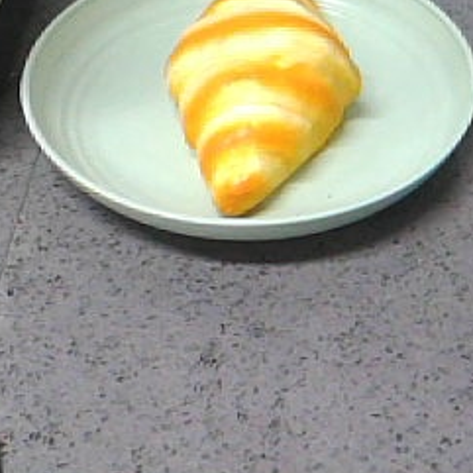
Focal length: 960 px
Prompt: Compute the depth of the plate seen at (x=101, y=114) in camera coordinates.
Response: 43.5 centimetres

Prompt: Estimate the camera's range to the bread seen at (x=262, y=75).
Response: 38.9 centimetres

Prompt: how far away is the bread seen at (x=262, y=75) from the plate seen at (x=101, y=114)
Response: 8.6 centimetres

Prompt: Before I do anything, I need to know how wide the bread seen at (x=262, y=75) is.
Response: 7.5 centimetres

